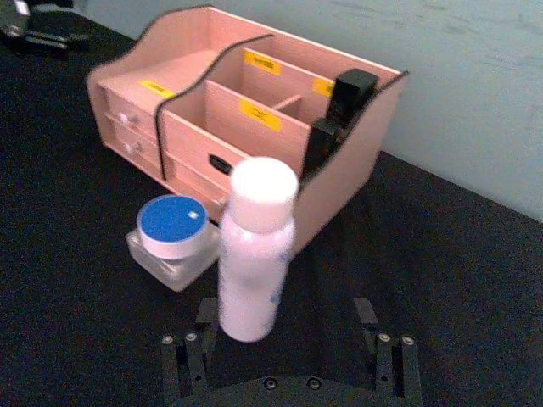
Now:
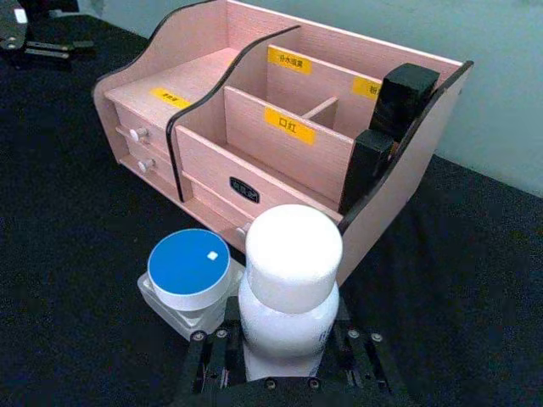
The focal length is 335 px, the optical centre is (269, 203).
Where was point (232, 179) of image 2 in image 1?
[210, 156]
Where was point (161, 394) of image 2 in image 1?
[146, 328]
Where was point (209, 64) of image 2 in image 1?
[192, 61]
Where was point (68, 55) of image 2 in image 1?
[65, 46]
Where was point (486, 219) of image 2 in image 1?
[422, 203]
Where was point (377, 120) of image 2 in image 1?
[330, 112]
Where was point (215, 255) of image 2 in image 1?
[194, 214]
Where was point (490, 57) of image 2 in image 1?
[427, 70]
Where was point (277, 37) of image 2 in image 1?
[252, 43]
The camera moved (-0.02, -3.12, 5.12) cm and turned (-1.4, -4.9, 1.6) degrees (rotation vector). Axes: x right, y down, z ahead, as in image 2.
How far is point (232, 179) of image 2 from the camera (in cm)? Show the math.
Same point in image 1: (210, 156)
Lens distortion: small
With the camera's turn undone = (210, 156) rotated by (1.4, 4.9, -1.6) degrees = (238, 149)
Parallax in y = 149 - 179 = -30 px
Pixels from centre = 149 - 203 = -54 px
Depth = (focal length * move down - pixels from centre * move ahead) / parallax = (335 * (-3.12) - (-54) * 5.12) / (-30) = (-1045.2 - (-276.48)) / (-30) = -768.72 / (-30) = 25.6 cm
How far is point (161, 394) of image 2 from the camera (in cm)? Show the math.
Same point in image 1: (146, 328)
Lens distortion: small
With the camera's turn undone = (146, 328) rotated by (1.4, 4.9, -1.6) degrees = (182, 318)
Parallax in y = 318 - 394 = -76 px
Pixels from centre = 318 - 203 = 115 px
Depth = (focal length * move down - pixels from centre * move ahead) / parallax = (335 * (-3.12) - 115 * 5.12) / (-76) = (-1045.2 - 588.8) / (-76) = -1634 / (-76) = 21.5 cm
